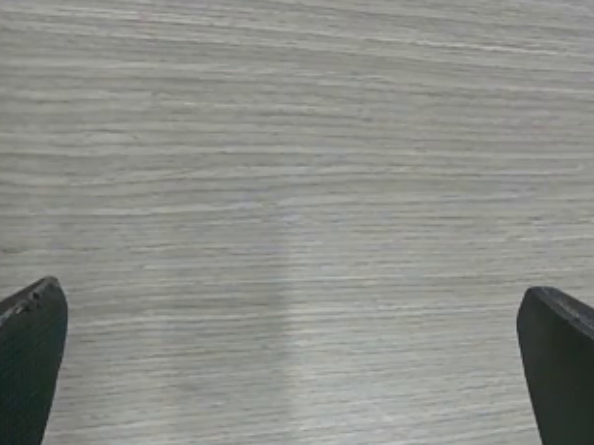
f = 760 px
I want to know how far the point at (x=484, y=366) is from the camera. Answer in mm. 290
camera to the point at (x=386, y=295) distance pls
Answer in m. 0.280
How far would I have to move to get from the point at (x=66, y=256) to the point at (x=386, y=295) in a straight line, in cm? 11.3
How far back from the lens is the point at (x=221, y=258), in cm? 26.1
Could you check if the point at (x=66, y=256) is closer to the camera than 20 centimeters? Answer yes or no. no
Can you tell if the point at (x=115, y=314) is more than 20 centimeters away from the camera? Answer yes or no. yes
